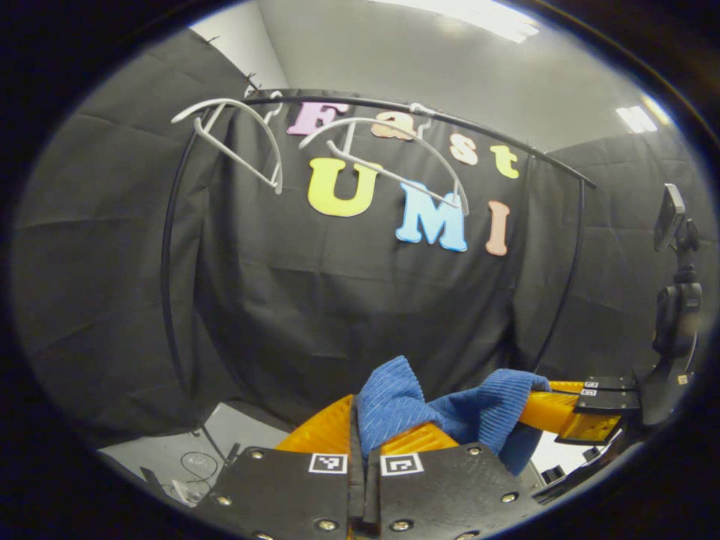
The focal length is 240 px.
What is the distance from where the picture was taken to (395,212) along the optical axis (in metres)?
0.98

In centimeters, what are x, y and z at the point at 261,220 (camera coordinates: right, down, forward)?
(-42.2, -24.0, 94.8)

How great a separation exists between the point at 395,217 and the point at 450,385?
0.98m

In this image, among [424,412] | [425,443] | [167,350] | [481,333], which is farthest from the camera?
[481,333]

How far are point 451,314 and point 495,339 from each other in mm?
327

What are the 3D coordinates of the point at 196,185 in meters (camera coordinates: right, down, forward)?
(-0.779, -0.461, 0.886)

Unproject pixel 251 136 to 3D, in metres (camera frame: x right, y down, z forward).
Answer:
(-0.553, -0.776, 0.959)

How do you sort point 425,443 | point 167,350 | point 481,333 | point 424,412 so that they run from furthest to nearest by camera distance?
point 481,333 → point 167,350 → point 424,412 → point 425,443

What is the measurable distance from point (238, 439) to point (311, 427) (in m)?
1.25

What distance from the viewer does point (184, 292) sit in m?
0.87

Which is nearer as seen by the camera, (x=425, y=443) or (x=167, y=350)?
(x=425, y=443)

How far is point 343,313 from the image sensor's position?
93.5 cm

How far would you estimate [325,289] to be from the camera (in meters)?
0.94

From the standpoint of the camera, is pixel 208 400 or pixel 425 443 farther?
pixel 208 400

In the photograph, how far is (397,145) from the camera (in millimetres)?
1034

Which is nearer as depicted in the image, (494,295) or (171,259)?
(171,259)

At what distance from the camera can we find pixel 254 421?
0.92 m

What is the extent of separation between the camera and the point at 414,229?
0.99 metres

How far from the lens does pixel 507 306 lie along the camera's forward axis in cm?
102.2

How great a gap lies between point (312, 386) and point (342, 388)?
0.14 meters

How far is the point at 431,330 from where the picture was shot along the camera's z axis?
984 mm

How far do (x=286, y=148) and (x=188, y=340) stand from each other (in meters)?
1.13

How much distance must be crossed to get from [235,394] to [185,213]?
3.546ft
